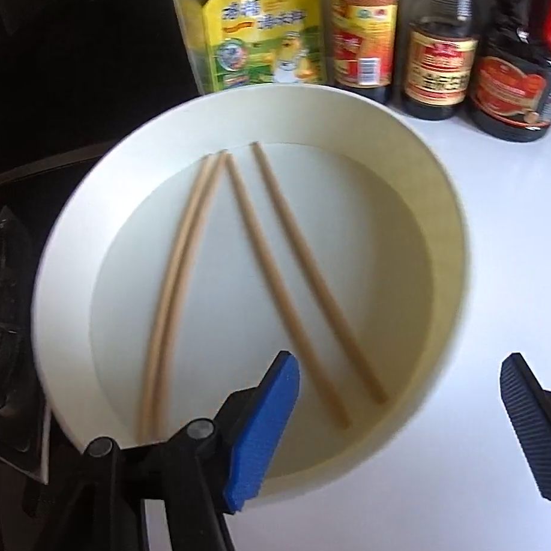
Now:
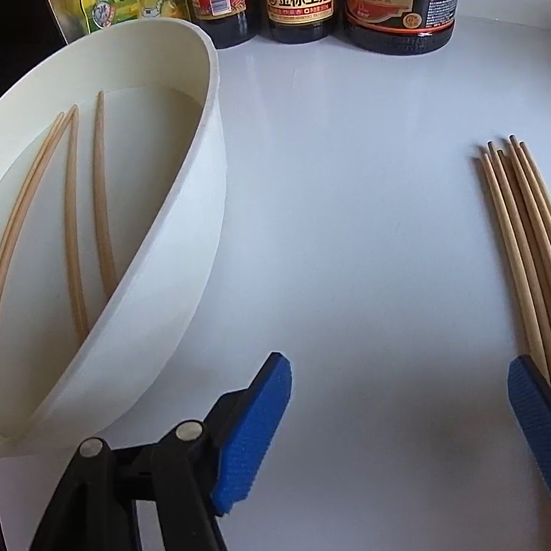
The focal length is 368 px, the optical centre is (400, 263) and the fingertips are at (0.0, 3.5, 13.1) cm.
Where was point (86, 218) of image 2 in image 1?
[288, 264]
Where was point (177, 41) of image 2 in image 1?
[361, 115]
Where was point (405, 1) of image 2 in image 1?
[530, 102]
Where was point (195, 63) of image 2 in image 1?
[385, 139]
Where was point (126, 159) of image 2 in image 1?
[319, 216]
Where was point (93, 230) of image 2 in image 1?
[304, 278]
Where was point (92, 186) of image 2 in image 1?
[285, 234]
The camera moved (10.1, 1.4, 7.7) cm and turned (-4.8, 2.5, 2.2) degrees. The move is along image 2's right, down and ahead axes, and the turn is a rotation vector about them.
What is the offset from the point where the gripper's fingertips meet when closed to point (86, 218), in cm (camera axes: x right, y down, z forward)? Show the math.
Match in image 1: (288, 264)
Lens distortion: too large to triangulate
Depth by eye ~ 15.7 cm
Right of the camera ~ -18.6 cm
Down from the camera ~ -2.6 cm
From the fingertips = (right, down, depth) - fingertips = (-18.6, -2.6, 15.7) - (0.0, 3.5, 13.1) = (-18.6, -6.1, 2.6) cm
Between the fingers? no
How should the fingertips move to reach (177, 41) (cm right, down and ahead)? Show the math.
Match in image 1: (361, 115)
Lens distortion: too large to triangulate
Depth by eye ~ 16.6 cm
Right of the camera ~ -13.8 cm
Down from the camera ~ -13.8 cm
From the fingertips = (right, down, depth) - fingertips = (-13.8, -13.8, 16.6) - (0.0, 3.5, 13.1) = (-13.8, -17.3, 3.5) cm
Between the fingers? no
